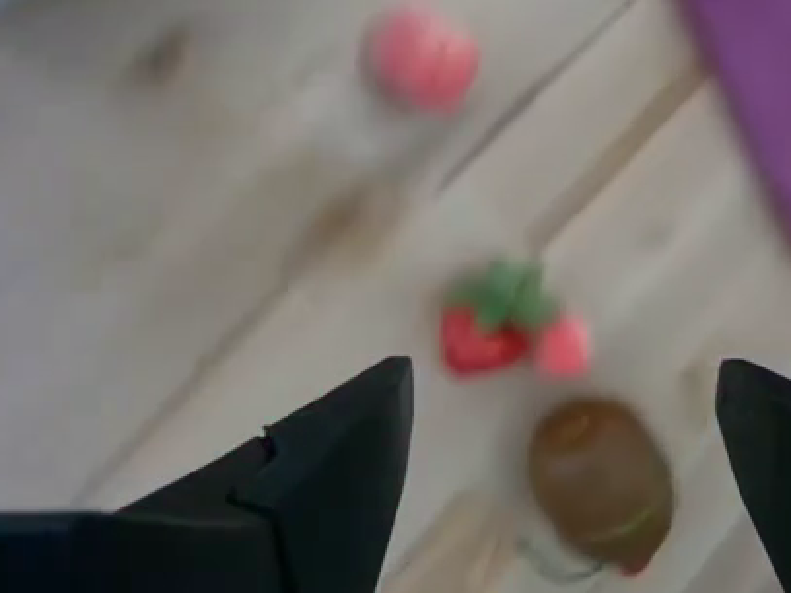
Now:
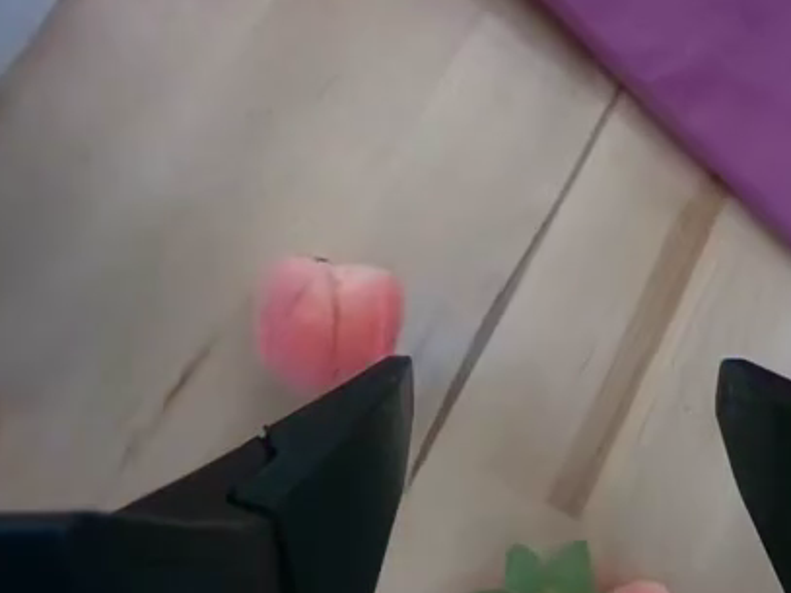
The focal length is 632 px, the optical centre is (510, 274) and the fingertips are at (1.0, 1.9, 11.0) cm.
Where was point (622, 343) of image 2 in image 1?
[600, 156]
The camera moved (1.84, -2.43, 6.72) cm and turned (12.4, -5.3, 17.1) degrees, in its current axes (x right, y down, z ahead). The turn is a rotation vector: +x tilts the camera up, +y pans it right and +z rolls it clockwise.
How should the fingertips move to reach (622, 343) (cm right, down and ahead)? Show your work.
Match in image 1: (600, 156)
Lens distortion: small
Corrected for the turn = (600, 156) rotated by (-12.4, 5.3, -17.1) degrees = (639, 262)
Parallax in y = 262 − 343 = -81 px
Pixels from centre = 262 − 274 = -12 px
Depth = (focal length × move down − pixels from centre × move ahead) / parallax = (632 × (-2.43) − (-12) × 6.72) / (-81) = (-1535.76 − (-80.64)) / (-81) = -1455.12 / (-81) = 18.0 cm
Right of the camera = (x − centre x) × depth / focal length = (622 − 510) × 18.0 / 632 = 3.2 cm
Down from the camera = (y − centre y) × depth / focal length = (343 − 274) × 18.0 / 632 = 2.0 cm
From the fingertips = (right, down, depth) − fingertips = (3.2, 2.0, 18.0) − (1.0, 1.9, 11.0) = (2.2, 0.1, 7.0) cm
Would the fingertips close on that exact spot? no
